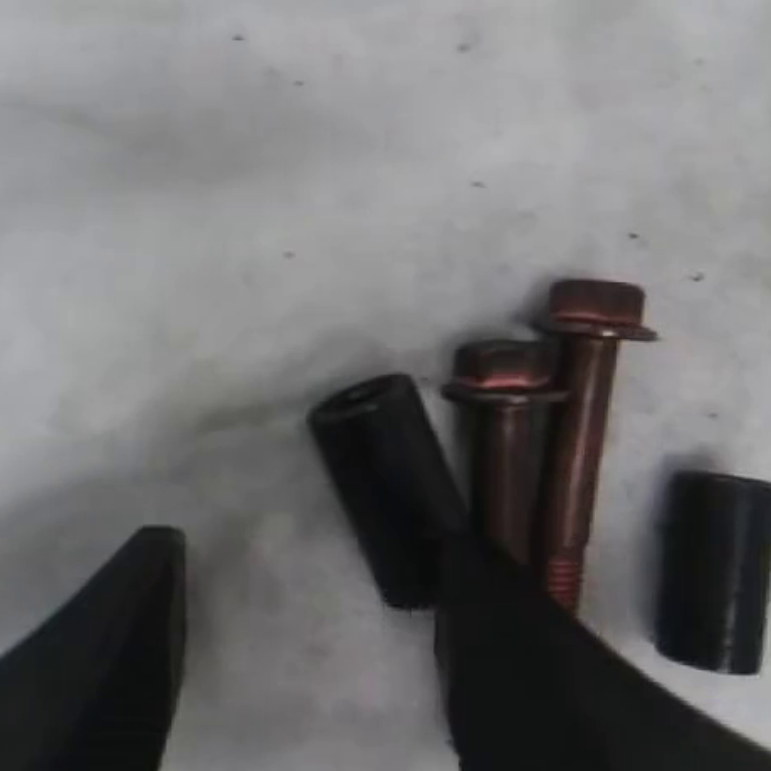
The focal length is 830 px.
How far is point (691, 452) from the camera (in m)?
0.162
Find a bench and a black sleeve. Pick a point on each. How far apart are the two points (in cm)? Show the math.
Bench: at (20, 202), depth ≈ 12.3 cm
Black sleeve: at (388, 487), depth ≈ 12.7 cm
Offset across the image ≈ 7.0 cm
Depth offset = 12.7 − 12.3 = 0.4 cm
Distance = √(offset across the image² + depth offset²) = √(7.0² + 0.4²) = 7.0 cm
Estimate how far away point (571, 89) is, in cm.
15.2
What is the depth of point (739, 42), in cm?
16.4
